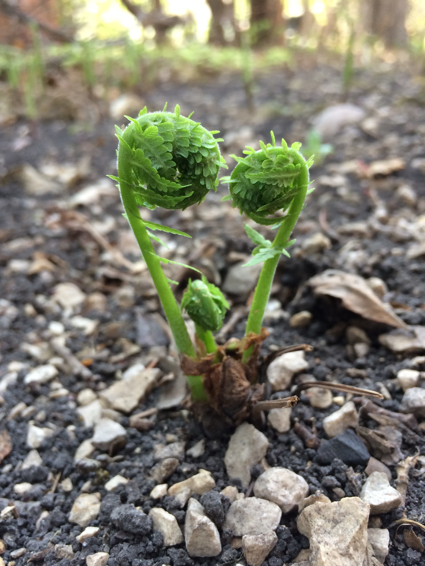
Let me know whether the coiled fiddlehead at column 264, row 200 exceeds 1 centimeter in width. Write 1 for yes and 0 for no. 1
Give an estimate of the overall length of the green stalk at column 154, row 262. roughly 8.1 centimeters
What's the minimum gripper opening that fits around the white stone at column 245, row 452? roughly 1.1 centimeters
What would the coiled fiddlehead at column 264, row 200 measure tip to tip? roughly 6.3 centimeters
